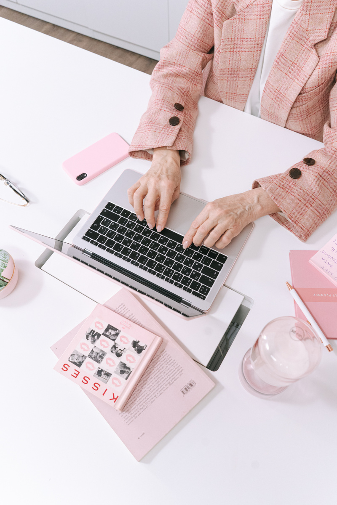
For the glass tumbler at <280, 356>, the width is nine centimetres.
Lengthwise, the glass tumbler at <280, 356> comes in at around thirteen centimetres.
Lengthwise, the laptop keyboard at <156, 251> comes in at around twenty-four centimetres.
